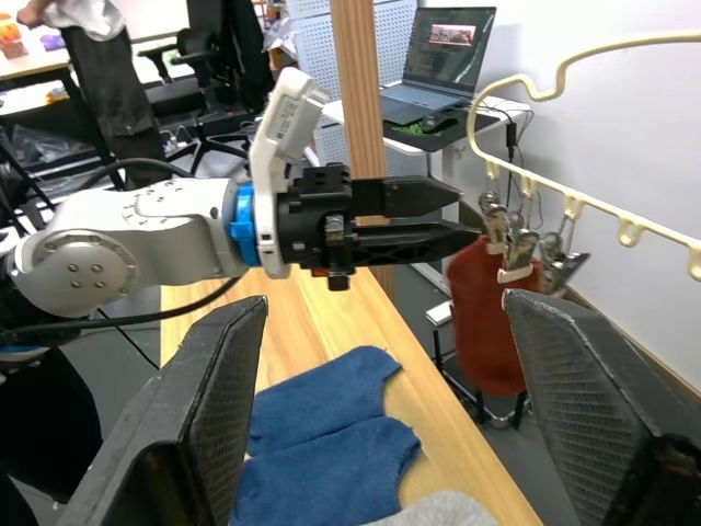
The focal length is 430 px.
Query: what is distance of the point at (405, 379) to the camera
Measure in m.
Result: 0.454
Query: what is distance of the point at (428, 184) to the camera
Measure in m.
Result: 0.279
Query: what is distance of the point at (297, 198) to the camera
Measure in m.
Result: 0.248
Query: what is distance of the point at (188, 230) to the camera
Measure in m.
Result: 0.240
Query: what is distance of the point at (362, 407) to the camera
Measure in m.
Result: 0.422
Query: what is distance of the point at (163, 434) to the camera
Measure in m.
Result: 0.059
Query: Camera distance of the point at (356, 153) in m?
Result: 0.567
